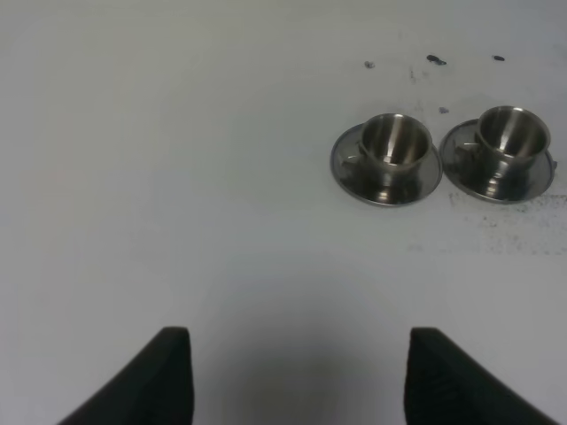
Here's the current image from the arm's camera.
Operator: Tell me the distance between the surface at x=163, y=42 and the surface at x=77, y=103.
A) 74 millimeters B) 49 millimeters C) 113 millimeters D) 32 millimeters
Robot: C) 113 millimeters
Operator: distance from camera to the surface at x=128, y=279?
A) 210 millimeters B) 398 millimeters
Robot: B) 398 millimeters
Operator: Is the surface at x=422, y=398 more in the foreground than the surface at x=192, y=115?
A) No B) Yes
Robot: B) Yes
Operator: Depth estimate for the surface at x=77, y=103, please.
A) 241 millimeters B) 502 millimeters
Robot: B) 502 millimeters
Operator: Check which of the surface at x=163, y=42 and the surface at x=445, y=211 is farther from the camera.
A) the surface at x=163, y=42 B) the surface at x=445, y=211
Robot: A) the surface at x=163, y=42
